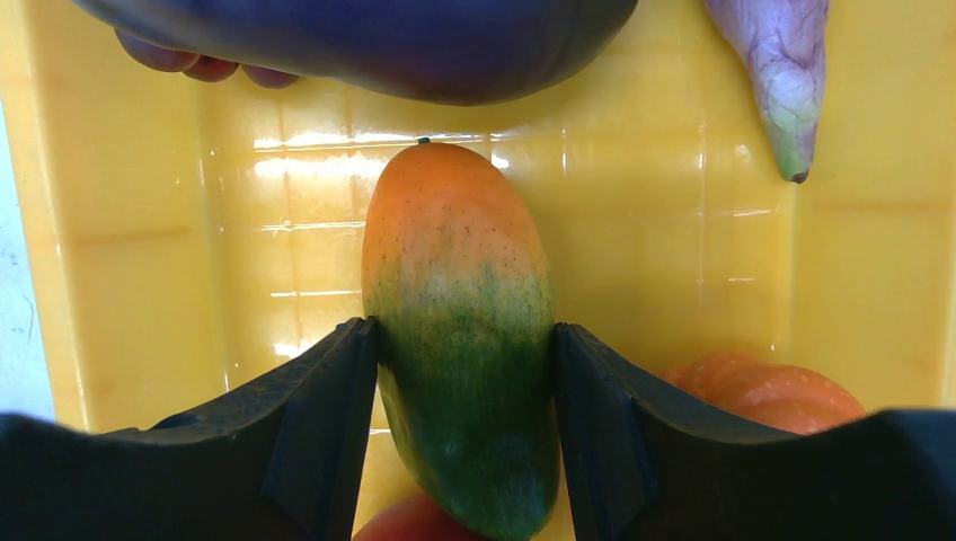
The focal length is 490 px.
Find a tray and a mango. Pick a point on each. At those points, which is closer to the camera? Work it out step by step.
Tray: at (676, 225), depth ≈ 17.7 cm
Mango: at (457, 259), depth ≈ 12.6 cm
Compare the depths: 12.6 < 17.7
Closer to the camera: mango
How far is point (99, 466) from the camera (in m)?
0.04
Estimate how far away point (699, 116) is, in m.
0.17
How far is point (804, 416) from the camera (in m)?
0.13
